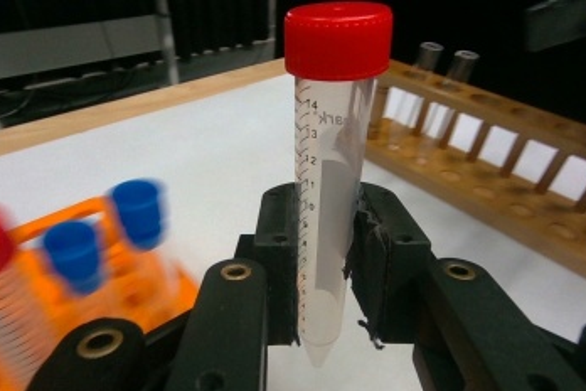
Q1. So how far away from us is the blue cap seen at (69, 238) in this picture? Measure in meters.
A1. 0.104

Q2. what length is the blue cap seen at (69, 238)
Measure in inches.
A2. 0.9

